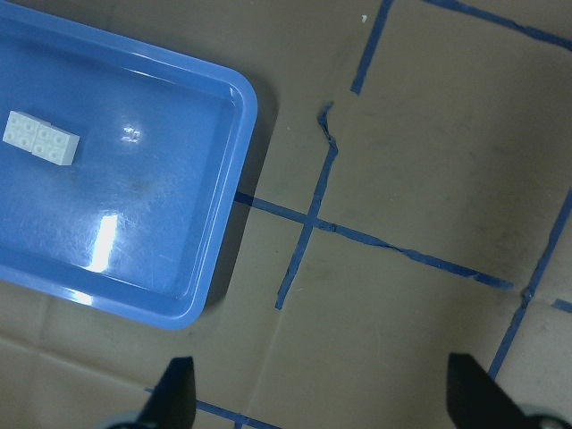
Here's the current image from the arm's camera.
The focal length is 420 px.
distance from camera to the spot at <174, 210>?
17.1 in
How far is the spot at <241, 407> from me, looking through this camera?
18.2 in
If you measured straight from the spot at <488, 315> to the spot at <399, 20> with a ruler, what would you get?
12.1 in
